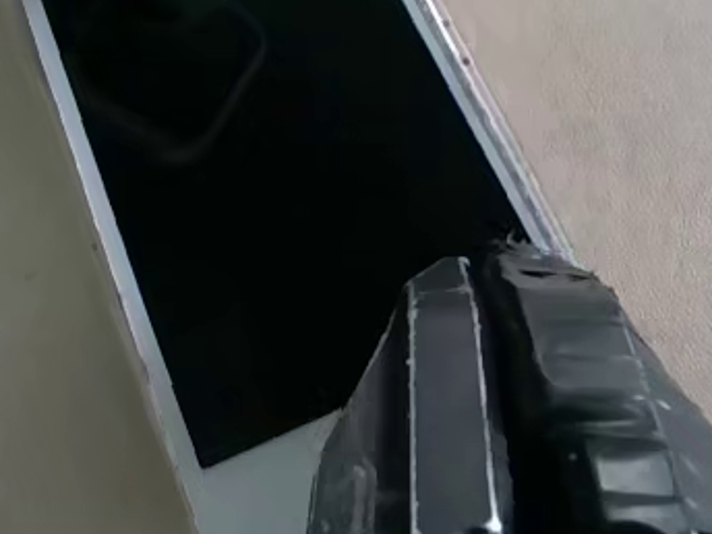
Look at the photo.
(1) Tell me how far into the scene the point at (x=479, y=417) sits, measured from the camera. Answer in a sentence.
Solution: The z-distance from the camera to the point at (x=479, y=417) is 6.3 centimetres.
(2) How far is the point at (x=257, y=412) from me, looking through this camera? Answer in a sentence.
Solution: From the look of it, the point at (x=257, y=412) is 10.5 centimetres from the camera.
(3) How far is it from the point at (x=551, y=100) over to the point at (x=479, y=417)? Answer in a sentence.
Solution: In the real scene, the point at (x=551, y=100) and the point at (x=479, y=417) are separated by 7.9 centimetres, point to point.
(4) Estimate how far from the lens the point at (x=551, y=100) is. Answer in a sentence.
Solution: The distance between the lens and the point at (x=551, y=100) is 12.8 centimetres.
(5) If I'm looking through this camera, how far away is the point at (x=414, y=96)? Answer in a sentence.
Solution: The distance between the camera and the point at (x=414, y=96) comes out to 12.1 centimetres.
